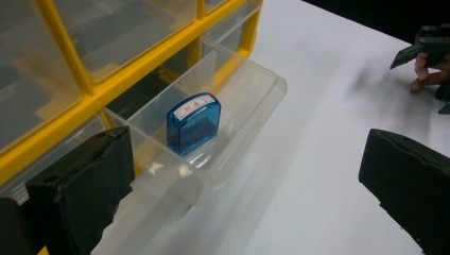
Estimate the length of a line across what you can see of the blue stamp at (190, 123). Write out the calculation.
Actual size: about 5.8 cm
Edges: (167, 140), (220, 103)
Size in the image = sqrt((220 - 167)^2 + (140 - 103)^2) = 65 px
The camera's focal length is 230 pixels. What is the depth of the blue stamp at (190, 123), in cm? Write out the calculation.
Distance = focal length * actual size / size in the image = 230 * 5.8 / 65 = 20.5 cm
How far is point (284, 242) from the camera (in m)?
0.222
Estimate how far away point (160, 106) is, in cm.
18.6
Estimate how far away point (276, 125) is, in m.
0.306
